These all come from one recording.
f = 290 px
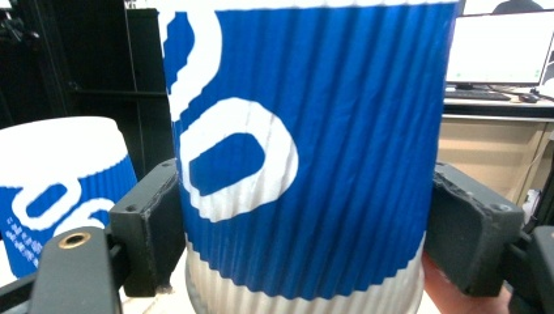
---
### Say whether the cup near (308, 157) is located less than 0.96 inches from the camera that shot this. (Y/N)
N

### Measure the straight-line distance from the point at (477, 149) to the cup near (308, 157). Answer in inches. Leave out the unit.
66.3

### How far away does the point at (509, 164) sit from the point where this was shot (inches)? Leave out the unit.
55.0

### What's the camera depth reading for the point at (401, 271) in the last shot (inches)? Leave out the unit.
2.6

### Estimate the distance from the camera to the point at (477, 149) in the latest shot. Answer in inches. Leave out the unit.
55.4

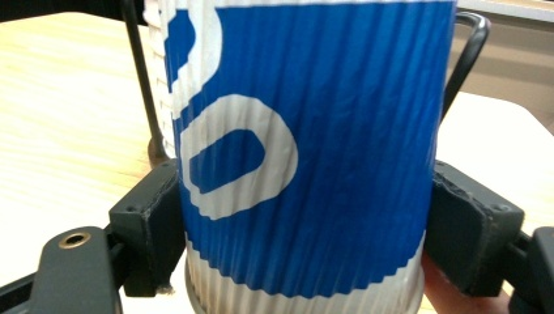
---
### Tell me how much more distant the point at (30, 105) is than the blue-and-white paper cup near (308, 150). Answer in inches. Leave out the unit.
8.6

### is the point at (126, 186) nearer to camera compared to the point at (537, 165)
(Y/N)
Y

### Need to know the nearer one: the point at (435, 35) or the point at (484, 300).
point at (435, 35)

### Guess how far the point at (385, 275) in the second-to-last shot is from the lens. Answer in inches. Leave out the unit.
2.5

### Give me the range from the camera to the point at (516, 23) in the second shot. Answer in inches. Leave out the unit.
47.0

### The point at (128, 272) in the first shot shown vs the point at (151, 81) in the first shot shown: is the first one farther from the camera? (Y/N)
N

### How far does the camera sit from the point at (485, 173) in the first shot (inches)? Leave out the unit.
56.6

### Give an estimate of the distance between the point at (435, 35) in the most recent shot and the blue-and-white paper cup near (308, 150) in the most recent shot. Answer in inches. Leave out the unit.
1.1

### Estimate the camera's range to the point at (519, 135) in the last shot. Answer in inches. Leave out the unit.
13.3

